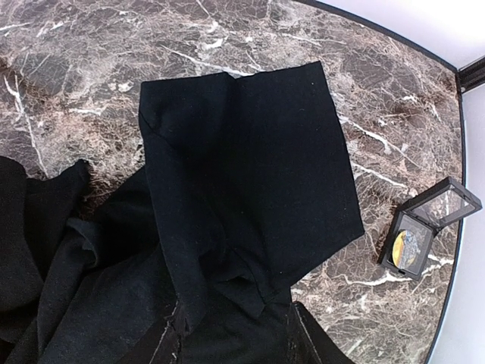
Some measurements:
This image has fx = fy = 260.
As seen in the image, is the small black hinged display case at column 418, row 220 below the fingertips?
no
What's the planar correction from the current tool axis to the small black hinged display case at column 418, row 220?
21.1cm right and 5.9cm down
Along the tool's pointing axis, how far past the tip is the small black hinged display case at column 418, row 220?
14.3cm
